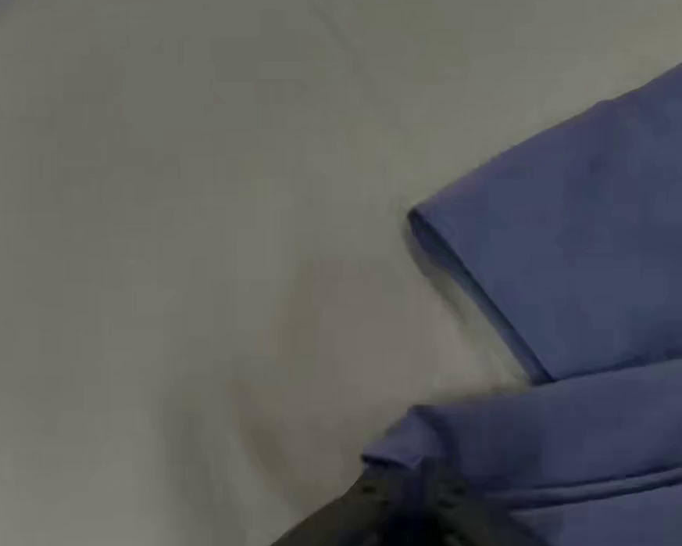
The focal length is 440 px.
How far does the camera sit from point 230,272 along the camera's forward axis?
156mm

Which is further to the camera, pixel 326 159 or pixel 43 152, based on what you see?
pixel 43 152

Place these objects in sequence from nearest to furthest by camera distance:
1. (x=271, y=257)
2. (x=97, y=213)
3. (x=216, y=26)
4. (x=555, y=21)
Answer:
(x=271, y=257) → (x=97, y=213) → (x=555, y=21) → (x=216, y=26)

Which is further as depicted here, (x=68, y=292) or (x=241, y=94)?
(x=241, y=94)

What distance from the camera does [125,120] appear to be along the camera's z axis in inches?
8.85

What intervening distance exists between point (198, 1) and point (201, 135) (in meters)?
0.197

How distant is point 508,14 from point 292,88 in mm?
143

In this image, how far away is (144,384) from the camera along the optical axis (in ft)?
0.459

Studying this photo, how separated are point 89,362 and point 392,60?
195 mm

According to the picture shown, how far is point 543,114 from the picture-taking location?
0.175 metres

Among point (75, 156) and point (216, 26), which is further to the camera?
point (216, 26)

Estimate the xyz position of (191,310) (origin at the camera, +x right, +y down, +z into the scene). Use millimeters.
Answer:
(-53, 13, 151)

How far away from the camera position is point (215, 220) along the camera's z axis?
0.559 feet

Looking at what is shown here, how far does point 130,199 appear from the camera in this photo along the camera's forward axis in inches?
7.38

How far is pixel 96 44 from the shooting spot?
1.007 feet

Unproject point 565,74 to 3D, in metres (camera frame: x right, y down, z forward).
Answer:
(0.110, -0.102, 0.190)

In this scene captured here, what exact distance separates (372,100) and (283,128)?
42mm

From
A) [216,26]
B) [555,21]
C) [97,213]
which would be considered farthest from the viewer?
[216,26]

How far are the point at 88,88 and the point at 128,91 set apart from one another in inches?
1.95

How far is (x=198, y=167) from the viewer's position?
189mm

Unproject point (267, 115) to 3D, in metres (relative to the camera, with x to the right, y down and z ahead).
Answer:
(-0.036, -0.074, 0.201)

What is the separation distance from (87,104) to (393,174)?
0.706ft

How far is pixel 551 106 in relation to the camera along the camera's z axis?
0.178 meters
